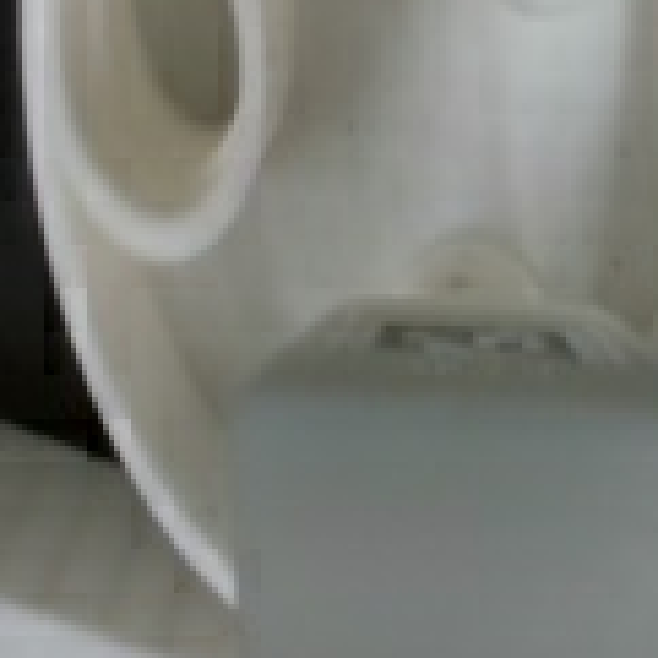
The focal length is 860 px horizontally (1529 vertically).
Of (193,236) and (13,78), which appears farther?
(13,78)

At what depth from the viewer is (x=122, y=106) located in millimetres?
133

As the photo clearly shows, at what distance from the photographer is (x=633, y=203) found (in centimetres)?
13.5

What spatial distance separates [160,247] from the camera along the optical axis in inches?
4.97

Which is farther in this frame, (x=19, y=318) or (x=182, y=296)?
(x=19, y=318)

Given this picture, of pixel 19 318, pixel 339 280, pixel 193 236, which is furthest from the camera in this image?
pixel 19 318

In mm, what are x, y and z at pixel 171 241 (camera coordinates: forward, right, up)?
(126, -22, 7)

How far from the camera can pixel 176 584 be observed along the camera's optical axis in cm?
15.2

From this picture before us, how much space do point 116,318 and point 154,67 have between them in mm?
23

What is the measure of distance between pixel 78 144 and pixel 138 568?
0.048m

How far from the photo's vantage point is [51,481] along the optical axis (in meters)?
0.161

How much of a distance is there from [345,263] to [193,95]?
29mm

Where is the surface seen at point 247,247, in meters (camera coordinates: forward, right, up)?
(0.146, -0.014, 0.008)

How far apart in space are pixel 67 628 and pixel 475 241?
0.250ft

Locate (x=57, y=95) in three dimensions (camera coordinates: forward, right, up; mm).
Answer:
(125, -38, 18)

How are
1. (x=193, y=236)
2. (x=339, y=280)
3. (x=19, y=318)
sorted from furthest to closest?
(x=19, y=318) > (x=339, y=280) > (x=193, y=236)

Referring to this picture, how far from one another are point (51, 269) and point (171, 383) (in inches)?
1.49

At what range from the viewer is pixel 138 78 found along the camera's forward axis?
5.38 inches

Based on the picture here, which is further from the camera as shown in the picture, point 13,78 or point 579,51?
point 13,78

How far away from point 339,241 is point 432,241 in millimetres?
16

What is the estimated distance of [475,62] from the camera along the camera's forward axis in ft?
0.445

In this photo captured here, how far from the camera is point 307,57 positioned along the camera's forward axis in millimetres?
139

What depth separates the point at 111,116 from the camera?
130 mm
